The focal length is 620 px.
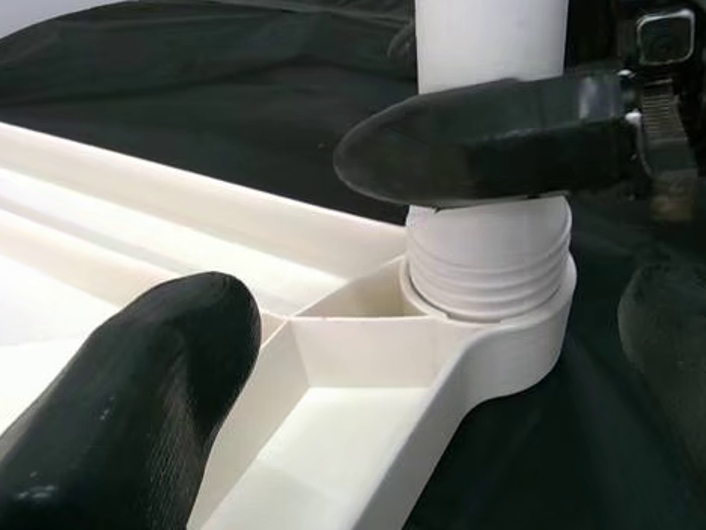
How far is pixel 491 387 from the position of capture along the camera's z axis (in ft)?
0.597

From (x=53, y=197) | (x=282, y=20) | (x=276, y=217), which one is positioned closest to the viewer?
(x=276, y=217)

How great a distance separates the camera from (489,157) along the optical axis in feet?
0.394

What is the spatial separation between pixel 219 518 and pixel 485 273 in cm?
9.4

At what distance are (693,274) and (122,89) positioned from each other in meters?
0.430

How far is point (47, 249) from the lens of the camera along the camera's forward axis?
259mm

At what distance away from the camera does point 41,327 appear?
0.234 metres

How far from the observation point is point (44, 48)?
50.9cm

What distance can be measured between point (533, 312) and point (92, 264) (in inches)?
6.78

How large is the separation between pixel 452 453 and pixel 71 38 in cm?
49.4

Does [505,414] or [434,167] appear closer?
[434,167]

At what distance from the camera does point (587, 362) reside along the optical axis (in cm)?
19.9

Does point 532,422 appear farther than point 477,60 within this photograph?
Yes

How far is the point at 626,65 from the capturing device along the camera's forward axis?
13.0 cm

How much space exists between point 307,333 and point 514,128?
87mm

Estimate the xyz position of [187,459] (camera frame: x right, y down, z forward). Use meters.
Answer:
(-0.020, 0.023, 0.075)

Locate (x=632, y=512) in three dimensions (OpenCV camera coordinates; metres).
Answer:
(0.074, 0.066, 0.160)

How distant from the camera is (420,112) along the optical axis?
0.408 ft

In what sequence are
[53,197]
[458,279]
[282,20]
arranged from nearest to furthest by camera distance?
[458,279]
[53,197]
[282,20]

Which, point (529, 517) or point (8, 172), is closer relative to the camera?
point (529, 517)

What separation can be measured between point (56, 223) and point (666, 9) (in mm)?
250

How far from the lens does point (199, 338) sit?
0.263ft

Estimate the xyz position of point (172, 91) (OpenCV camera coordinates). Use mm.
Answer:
(-124, -121, 427)
